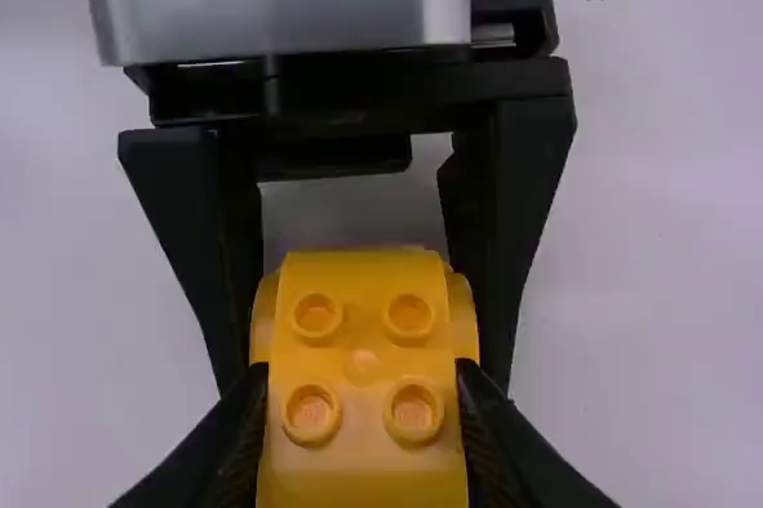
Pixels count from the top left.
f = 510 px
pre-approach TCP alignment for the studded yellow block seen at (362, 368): 0.1 cm to the left; 0.6 cm up
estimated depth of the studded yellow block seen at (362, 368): 9.2 cm
